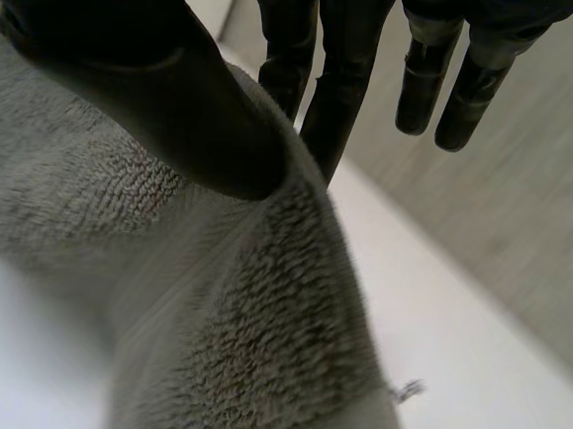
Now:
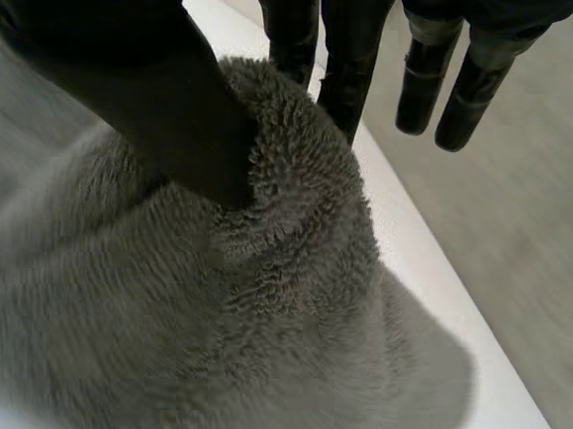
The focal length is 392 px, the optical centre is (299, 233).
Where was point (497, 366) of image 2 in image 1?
[427, 263]
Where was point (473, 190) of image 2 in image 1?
[370, 116]
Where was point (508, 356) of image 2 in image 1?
[438, 253]
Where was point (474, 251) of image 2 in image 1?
[386, 171]
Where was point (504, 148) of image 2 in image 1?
[385, 69]
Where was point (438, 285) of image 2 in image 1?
[360, 210]
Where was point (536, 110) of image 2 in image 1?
[402, 25]
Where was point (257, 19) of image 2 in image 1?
hidden
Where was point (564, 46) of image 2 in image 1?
out of view
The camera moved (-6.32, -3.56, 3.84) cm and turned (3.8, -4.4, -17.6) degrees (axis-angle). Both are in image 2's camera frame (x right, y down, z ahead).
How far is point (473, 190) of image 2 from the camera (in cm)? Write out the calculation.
Match in image 1: (370, 116)
Lens distortion: small
With the camera's turn undone = (370, 116) rotated by (-3.8, 4.4, 17.6) degrees = (428, 173)
Shift in x = 428 − 473 = -45 px
Pixels from centre = 428 − 299 = 129 px
Depth = (focal length × move right − pixels from centre × move ahead) / shift = (392 × (-6.32) − 129 × 3.84) / (-45) = (-2477.44 − 495.36) / (-45) = -2972.8 / (-45) = 66.1 cm
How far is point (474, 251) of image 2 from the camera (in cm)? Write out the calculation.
Match in image 1: (386, 171)
Lens distortion: small
With the camera's turn undone = (386, 171) rotated by (-3.8, 4.4, 17.6) degrees = (428, 230)
Shift in x = 428 − 474 = -46 px
Pixels from centre = 428 − 299 = 129 px
Depth = (focal length × move right − pixels from centre × move ahead) / shift = (392 × (-6.32) − 129 × 3.84) / (-46) = (-2477.44 − 495.36) / (-46) = -2972.8 / (-46) = 64.6 cm
